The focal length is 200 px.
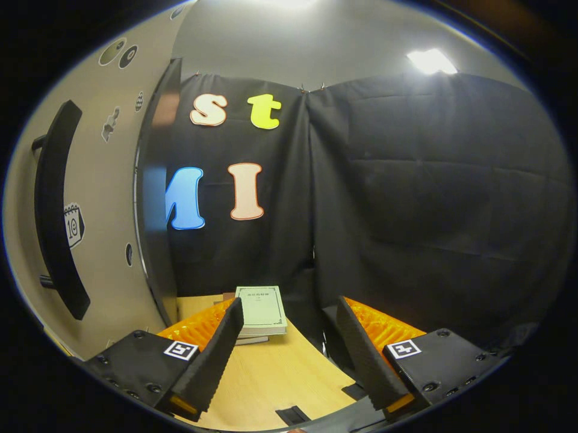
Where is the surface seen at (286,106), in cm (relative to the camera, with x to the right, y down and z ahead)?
(-1.5, -73.8, 96.5)

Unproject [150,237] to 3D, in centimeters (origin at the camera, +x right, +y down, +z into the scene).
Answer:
(-31.2, 5.3, 34.8)

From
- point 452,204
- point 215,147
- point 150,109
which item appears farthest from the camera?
point 215,147

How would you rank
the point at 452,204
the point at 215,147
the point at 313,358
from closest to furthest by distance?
the point at 313,358 → the point at 452,204 → the point at 215,147

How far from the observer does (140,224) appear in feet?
0.97

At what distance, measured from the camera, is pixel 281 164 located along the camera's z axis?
3.142 feet

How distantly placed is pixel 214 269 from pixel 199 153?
0.63 m

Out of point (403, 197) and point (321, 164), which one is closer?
point (403, 197)

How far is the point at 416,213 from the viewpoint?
2.063 feet

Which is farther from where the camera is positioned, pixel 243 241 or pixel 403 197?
pixel 243 241

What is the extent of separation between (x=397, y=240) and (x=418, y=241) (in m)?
0.09

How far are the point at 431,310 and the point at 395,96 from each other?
110.3cm

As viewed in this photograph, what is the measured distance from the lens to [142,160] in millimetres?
279

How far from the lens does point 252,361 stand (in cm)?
38.7

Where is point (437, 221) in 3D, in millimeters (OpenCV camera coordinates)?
(564, 16, 571)

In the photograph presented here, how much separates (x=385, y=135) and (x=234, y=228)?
841 mm

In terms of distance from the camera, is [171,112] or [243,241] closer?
[171,112]

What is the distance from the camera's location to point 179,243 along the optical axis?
2.500 ft

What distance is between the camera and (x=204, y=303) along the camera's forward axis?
0.68 metres

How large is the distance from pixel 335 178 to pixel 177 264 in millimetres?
884

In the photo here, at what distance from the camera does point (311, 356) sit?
408 mm

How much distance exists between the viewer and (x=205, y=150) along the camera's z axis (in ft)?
2.63
